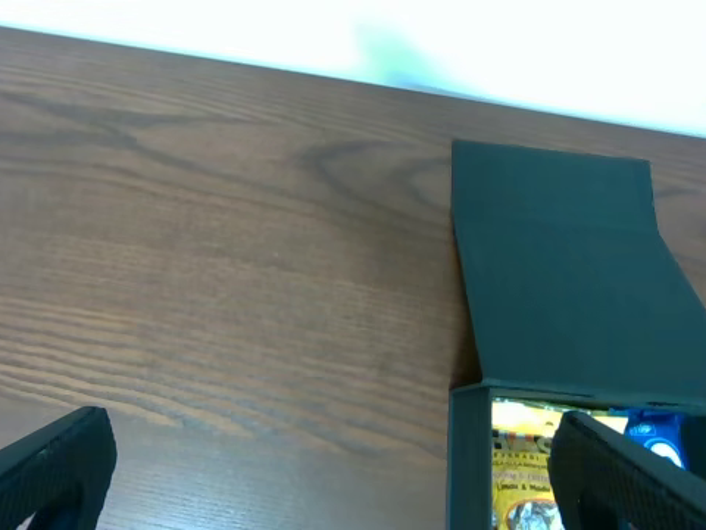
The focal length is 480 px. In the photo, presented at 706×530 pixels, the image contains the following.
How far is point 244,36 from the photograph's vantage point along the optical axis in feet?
1.53

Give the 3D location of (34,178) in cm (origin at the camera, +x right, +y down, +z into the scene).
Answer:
(-29.6, -8.0, 42.5)

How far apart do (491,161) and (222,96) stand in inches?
10.84

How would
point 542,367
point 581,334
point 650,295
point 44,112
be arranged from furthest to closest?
point 44,112, point 650,295, point 581,334, point 542,367

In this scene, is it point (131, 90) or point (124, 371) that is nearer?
point (124, 371)

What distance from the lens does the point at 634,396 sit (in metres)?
0.34

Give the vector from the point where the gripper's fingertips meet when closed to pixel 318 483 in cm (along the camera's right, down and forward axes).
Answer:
(-2.2, 13.8, 27.9)

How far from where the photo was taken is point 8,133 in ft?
1.43

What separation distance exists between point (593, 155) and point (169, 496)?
1.636ft

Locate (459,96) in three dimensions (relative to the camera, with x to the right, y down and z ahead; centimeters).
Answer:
(11.0, -17.6, 50.4)

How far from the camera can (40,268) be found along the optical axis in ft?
1.31

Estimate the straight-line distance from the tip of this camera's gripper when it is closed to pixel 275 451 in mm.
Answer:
310

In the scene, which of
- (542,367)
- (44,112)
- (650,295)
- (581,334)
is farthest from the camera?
(44,112)

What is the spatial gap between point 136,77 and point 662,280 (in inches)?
20.78

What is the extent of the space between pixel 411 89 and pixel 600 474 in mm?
476

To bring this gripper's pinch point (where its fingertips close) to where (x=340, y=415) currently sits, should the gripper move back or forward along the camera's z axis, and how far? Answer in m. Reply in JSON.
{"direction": "forward", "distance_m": 0.296}

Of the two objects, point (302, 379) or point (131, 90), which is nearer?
point (302, 379)

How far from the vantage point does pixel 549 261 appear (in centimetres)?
42.3

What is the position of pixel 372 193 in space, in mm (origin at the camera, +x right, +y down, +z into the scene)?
(18, -68, 455)

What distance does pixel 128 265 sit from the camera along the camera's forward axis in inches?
16.13

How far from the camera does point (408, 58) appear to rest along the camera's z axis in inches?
18.68

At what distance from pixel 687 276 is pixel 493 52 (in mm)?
280

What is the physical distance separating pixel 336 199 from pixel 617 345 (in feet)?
0.85

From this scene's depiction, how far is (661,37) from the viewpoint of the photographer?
42.7cm

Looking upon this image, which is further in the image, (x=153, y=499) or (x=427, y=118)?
(x=427, y=118)

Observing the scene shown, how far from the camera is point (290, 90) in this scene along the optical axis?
1.581 feet

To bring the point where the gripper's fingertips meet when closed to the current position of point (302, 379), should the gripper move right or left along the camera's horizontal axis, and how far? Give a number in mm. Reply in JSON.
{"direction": "left", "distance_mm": 37}
